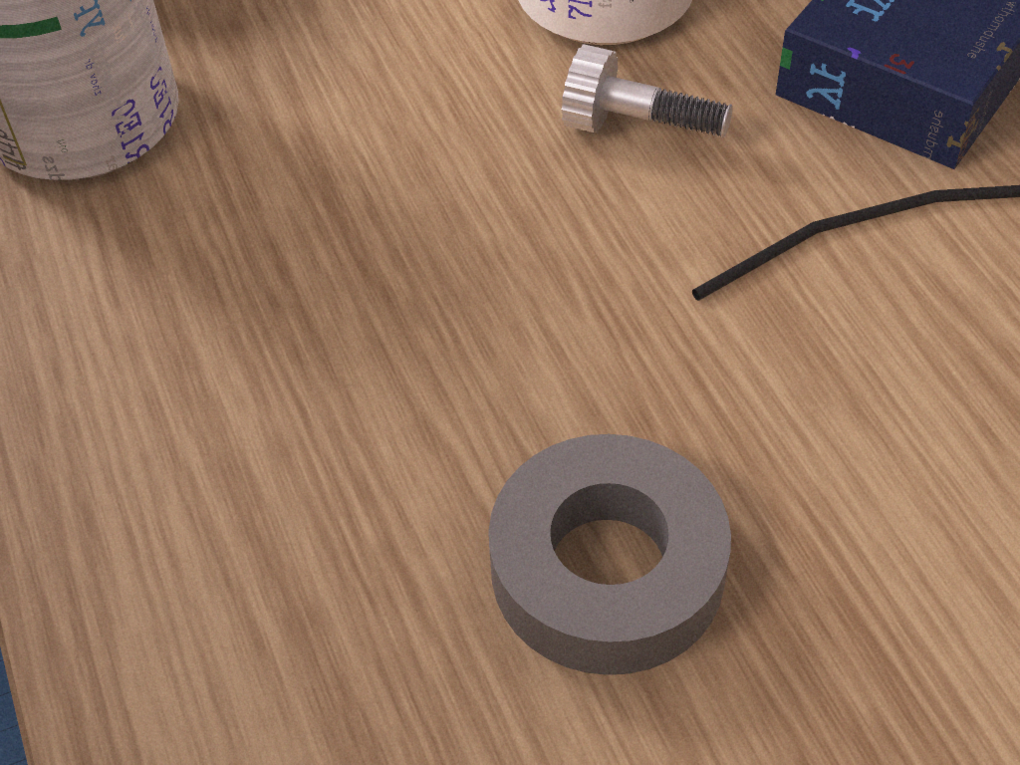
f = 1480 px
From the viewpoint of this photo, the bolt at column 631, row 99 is 506 millimetres away.
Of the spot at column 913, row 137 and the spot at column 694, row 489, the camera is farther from the spot at column 913, row 137.
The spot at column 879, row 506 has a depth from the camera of 426 millimetres.
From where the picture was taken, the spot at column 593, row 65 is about 502 millimetres away.
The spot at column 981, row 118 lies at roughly 504 millimetres from the camera.
